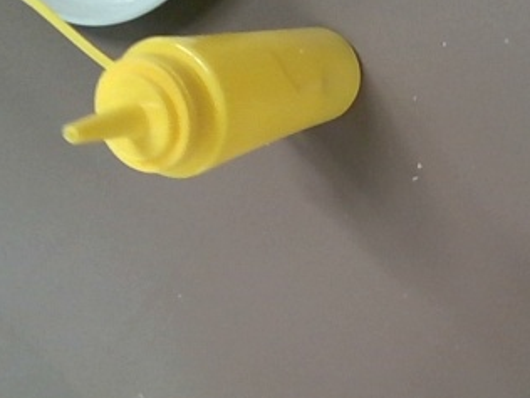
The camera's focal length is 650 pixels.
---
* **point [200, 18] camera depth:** 37.3 cm
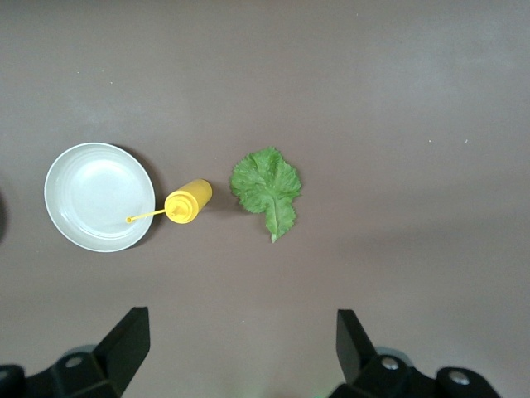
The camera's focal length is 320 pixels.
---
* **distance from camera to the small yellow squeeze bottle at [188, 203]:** 44.2 cm
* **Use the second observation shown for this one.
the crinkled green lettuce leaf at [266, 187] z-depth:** 56.8 cm
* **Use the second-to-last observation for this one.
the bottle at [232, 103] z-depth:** 23.5 cm
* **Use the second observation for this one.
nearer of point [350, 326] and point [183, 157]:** point [350, 326]
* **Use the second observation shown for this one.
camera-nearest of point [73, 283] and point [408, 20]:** point [408, 20]
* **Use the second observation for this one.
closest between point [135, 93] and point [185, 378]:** point [135, 93]
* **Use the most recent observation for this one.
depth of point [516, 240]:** 59.7 cm
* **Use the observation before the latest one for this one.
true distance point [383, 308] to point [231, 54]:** 18.3 cm
